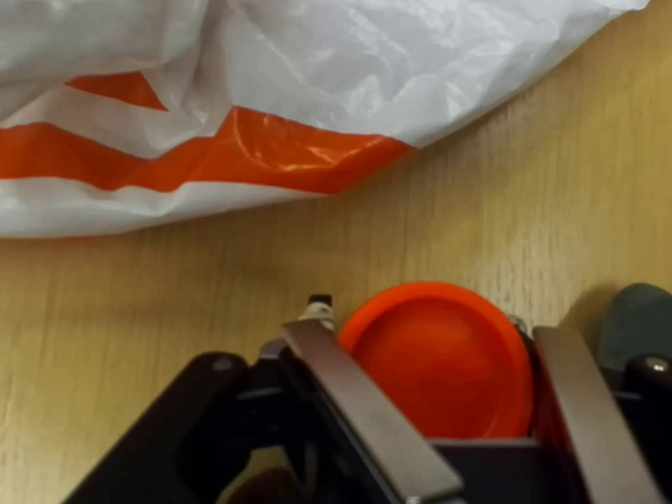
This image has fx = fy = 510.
From where this photo was taken, how far away is the surface at <139, 419>? -> ~93 millimetres
How far into the scene is the table at <31, 351>, counting from the camera? -> ~169 millimetres
So how far away from us is the surface at <88, 175> in this picture? -> ~150 millimetres
Could you figure out which of the surface at <383, 193> and the surface at <477, 302> is farther away? -> The surface at <383, 193>
Could you figure out which of the surface at <320, 160> and the surface at <509, 446> is farther away? -> The surface at <320, 160>
Work out how far the surface at <371, 338> is from the camera's viewpoint. -> ~137 millimetres
